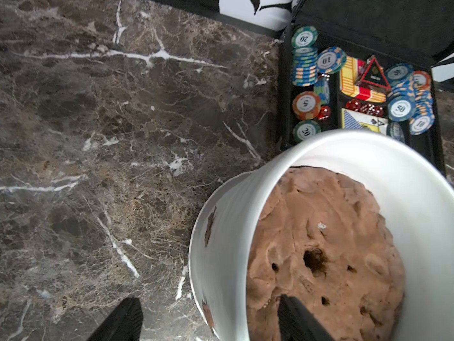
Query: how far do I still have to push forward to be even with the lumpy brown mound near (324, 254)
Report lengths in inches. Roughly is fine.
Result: 3 inches
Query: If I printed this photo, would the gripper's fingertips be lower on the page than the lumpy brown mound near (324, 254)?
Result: yes
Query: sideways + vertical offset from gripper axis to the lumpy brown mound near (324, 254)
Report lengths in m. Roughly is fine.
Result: right: 0.10 meters and down: 0.05 meters
